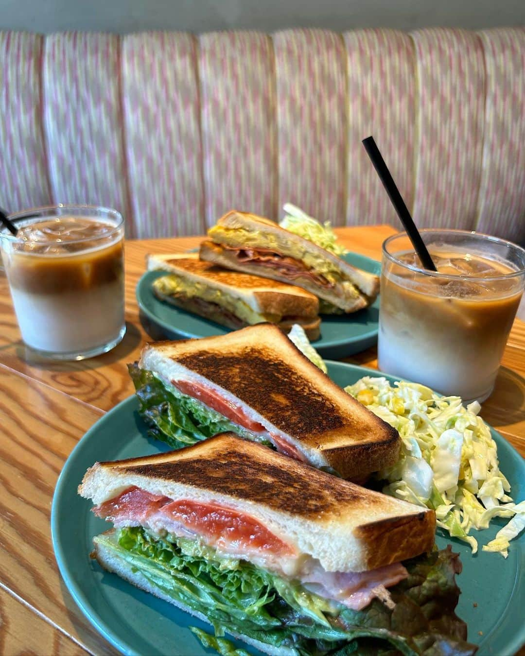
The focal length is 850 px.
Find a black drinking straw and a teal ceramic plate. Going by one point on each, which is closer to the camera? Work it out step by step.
Black drinking straw: pixel (398, 203), depth ≈ 59.6 cm
Teal ceramic plate: pixel (331, 325), depth ≈ 72.9 cm
Comparison: 59.6 < 72.9
Answer: black drinking straw
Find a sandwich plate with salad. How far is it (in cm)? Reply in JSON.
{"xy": [266, 284], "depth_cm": 74.1}
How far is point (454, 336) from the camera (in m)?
0.577
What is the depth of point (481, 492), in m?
0.511
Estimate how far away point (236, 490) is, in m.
0.455
